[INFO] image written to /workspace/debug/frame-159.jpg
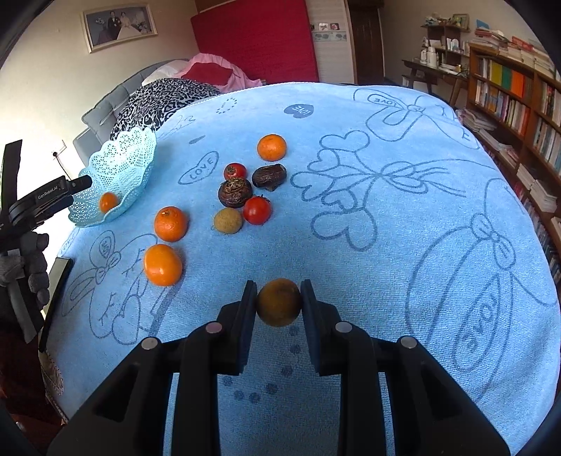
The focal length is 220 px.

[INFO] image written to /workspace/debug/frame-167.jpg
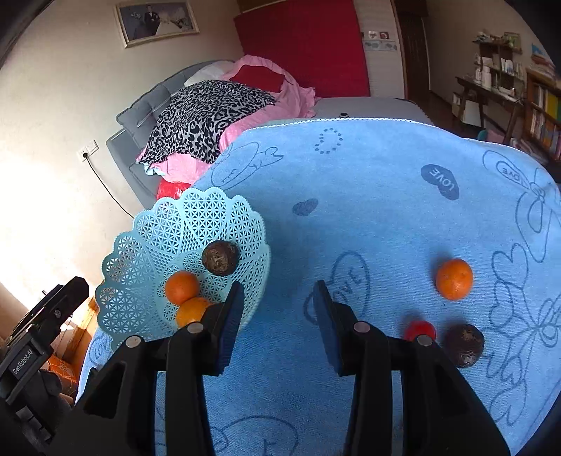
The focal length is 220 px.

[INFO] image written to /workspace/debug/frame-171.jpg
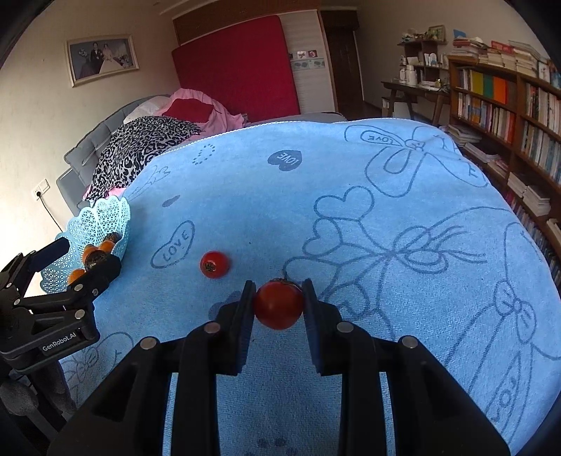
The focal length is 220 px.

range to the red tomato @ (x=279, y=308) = 10.7 cm
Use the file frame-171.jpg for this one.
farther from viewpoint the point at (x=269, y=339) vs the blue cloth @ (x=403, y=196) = The blue cloth @ (x=403, y=196)
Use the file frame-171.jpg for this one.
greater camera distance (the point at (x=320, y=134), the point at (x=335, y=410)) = The point at (x=320, y=134)
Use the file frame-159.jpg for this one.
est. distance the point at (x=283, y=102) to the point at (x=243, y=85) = 179.9 cm
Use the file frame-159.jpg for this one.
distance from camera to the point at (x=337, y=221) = 19.9 cm
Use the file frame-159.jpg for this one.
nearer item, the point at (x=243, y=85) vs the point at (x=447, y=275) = The point at (x=447, y=275)
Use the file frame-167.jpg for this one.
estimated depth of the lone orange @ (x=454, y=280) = 14.1 cm
